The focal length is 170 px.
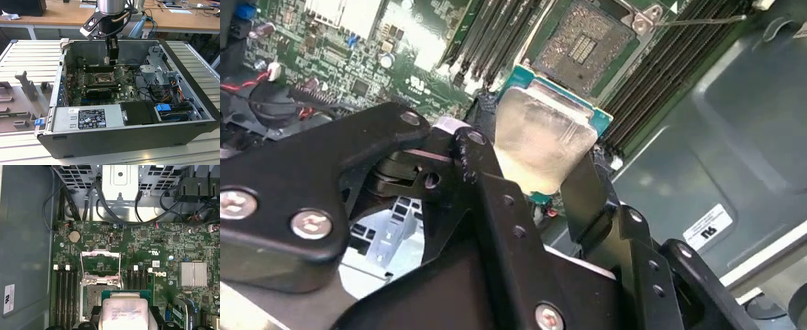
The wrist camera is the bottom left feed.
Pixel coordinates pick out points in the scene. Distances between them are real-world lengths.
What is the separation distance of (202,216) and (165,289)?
0.482ft

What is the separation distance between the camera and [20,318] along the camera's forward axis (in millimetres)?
208

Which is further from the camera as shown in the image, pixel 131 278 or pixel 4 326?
pixel 131 278

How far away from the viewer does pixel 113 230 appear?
298mm

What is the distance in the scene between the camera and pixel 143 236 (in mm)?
294

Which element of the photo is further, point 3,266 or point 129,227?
point 129,227

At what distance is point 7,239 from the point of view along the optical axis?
17.7 cm

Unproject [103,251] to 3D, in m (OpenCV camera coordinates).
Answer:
(-0.010, 0.005, 0.246)

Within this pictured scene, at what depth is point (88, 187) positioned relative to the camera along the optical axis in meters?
0.306

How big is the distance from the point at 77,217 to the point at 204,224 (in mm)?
233

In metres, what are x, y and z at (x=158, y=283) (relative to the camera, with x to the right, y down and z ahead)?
(0.085, 0.063, 0.287)

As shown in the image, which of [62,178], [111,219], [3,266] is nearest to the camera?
[3,266]

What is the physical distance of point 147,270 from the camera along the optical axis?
0.911 ft

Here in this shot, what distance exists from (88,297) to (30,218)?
157 mm

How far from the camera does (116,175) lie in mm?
220

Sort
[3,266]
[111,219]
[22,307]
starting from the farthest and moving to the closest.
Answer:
[111,219]
[22,307]
[3,266]

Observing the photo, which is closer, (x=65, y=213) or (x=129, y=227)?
(x=129, y=227)

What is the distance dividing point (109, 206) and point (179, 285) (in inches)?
7.49

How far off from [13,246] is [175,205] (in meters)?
0.246

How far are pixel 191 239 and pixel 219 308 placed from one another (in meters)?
0.128

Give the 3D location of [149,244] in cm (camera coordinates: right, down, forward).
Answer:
(7.0, -0.6, 29.3)

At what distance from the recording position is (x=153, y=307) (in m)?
0.150

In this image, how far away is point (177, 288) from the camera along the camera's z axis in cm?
28.4
